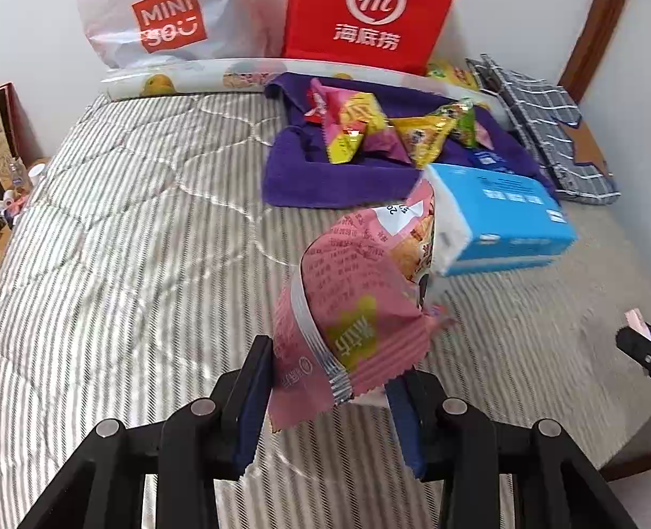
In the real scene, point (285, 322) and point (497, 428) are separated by 2.8 inches, point to point.
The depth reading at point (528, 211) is 9.9 inches.
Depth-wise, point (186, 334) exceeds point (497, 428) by 5.0 inches.
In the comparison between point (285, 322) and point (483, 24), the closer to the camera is point (285, 322).
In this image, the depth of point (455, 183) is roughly 9.8 inches.
